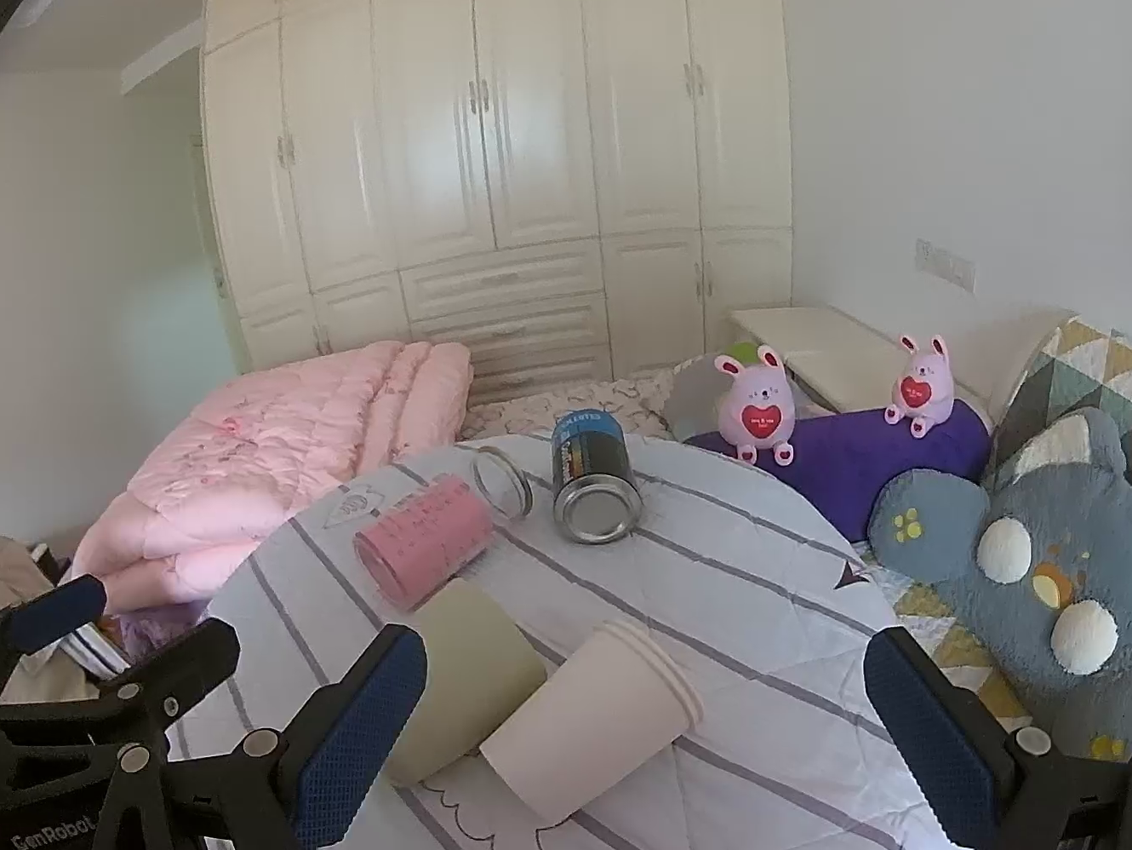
- Which half of the frame is the worse place to drop a tool that must not touch the grey plush toy, left or right?
- Right.
- If the pink tumbler were moved to the other side of the grey plush toy, which way would it travel in the picture, left or right?
- Right.
- Going straight to the white paper cup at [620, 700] from the pink tumbler, does the wrist move toward the image's right or left side?
- Right.
